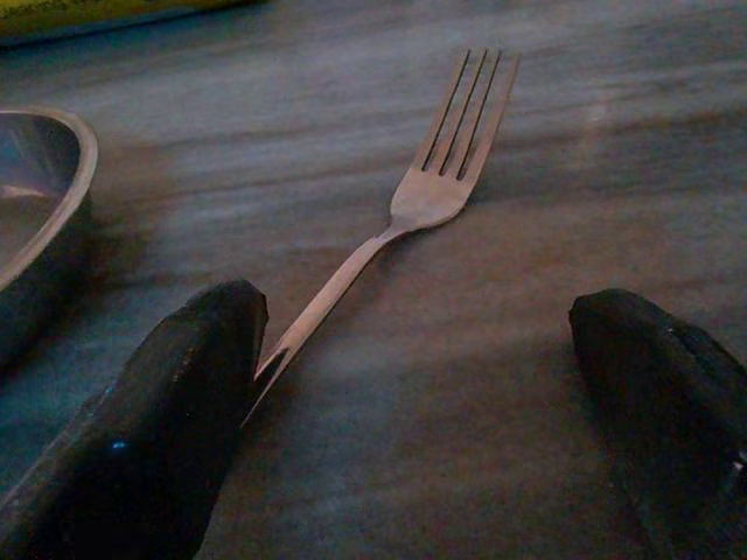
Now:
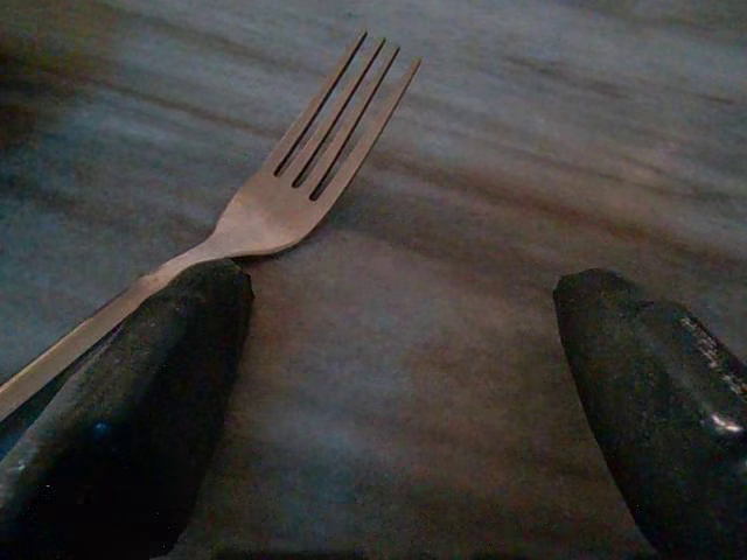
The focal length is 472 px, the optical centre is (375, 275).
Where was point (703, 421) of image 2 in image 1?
on the gripper
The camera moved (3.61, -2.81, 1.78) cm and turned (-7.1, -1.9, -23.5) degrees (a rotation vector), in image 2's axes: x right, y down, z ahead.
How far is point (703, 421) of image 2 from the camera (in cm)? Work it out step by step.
In image 1: it moves with the camera, so can't triangulate
Depth by eye ≈ 5.9 cm
